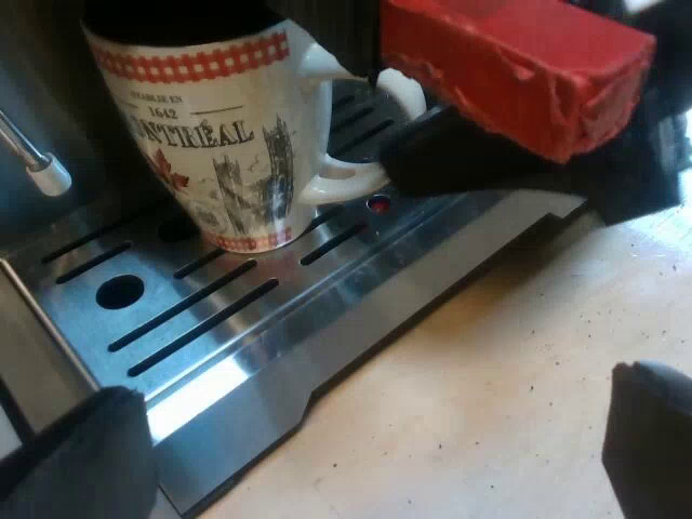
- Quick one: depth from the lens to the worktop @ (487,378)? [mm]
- 290 mm from the camera.
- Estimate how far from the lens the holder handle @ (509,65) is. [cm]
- Estimated at 10.7 cm.
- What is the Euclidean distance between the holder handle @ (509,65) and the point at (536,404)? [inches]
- Close to 7.9 in.
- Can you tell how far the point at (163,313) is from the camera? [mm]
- I'd say 256 mm.
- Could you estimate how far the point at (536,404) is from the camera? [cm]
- I'd say 28.0 cm.
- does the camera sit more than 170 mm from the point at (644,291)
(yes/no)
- yes
